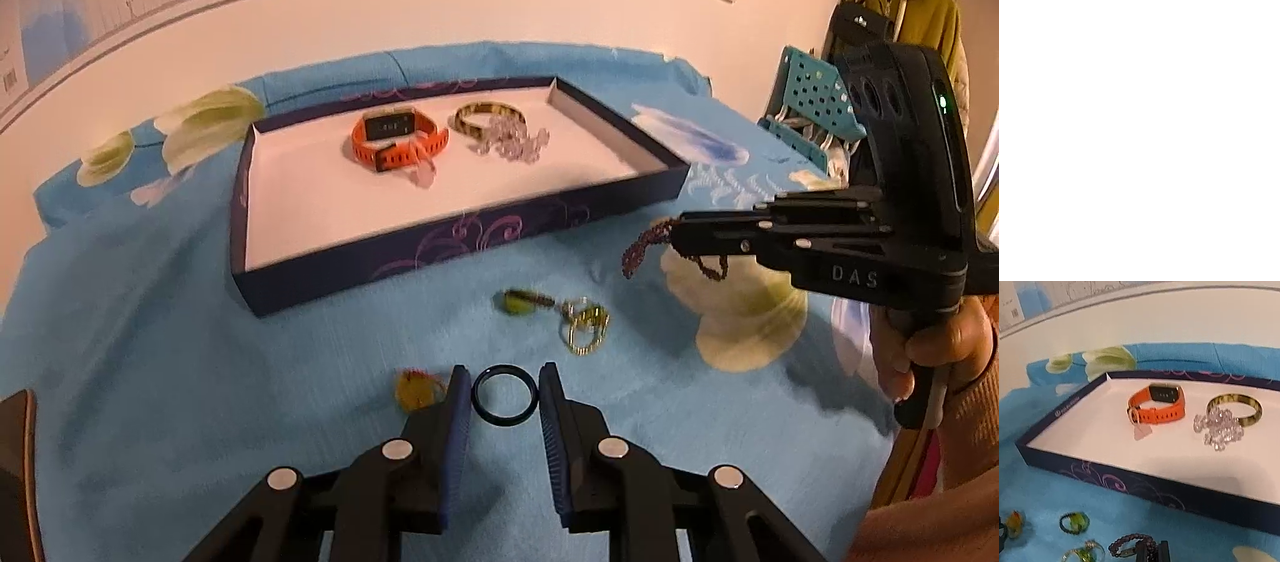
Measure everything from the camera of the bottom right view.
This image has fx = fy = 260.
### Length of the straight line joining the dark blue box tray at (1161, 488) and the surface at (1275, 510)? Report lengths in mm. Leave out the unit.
80

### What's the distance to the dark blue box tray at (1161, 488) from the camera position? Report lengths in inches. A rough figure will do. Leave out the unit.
7

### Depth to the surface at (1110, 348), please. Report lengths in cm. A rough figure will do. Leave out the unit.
47

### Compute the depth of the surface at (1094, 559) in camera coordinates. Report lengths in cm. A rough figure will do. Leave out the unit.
15

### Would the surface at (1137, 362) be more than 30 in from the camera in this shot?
Nope.

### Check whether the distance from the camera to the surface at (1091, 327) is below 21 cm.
Nope.

